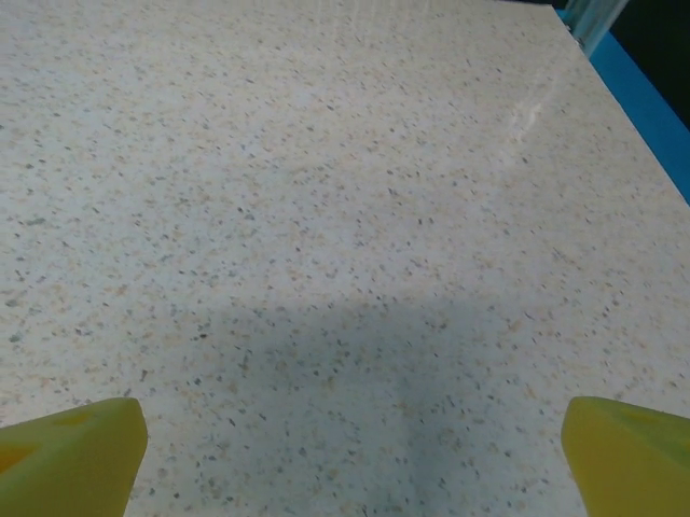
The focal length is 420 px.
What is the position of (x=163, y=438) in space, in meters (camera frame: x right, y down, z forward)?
(-0.071, 0.068, 0.161)

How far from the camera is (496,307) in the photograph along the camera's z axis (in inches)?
8.58

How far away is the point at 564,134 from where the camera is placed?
0.310 m

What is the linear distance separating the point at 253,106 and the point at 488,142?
160mm

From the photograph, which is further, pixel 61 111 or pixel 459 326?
pixel 61 111

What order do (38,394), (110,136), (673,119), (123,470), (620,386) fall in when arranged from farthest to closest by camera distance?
1. (673,119)
2. (110,136)
3. (620,386)
4. (38,394)
5. (123,470)

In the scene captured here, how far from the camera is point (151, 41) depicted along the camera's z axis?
0.294 metres

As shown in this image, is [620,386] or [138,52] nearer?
[620,386]

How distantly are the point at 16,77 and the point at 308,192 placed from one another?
0.636 ft

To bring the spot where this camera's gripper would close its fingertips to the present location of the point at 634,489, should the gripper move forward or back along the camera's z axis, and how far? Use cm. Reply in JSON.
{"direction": "back", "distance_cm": 2.1}

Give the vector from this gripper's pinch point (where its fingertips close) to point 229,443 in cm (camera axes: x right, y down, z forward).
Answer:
(-4.7, 3.6, 7.1)

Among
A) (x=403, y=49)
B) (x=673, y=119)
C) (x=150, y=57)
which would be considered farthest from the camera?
(x=673, y=119)

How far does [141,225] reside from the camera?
211 millimetres

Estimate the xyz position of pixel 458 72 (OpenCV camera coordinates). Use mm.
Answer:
(89, -151, 333)

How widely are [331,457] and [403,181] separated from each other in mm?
161

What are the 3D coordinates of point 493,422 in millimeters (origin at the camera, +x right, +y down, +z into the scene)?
(65, 70, 185)

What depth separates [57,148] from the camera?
229mm

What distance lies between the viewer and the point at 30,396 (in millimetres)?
162

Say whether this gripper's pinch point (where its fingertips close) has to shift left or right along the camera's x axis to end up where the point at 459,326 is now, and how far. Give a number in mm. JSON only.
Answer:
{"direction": "right", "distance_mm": 54}

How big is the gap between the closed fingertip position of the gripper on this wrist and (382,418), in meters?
0.092

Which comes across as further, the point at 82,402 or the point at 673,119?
the point at 673,119

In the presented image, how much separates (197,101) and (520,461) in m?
0.267

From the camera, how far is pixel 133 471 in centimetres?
9.1

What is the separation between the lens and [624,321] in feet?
0.741

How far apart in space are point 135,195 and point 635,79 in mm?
438

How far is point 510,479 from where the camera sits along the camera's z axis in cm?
17.3

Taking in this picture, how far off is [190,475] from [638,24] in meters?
0.527
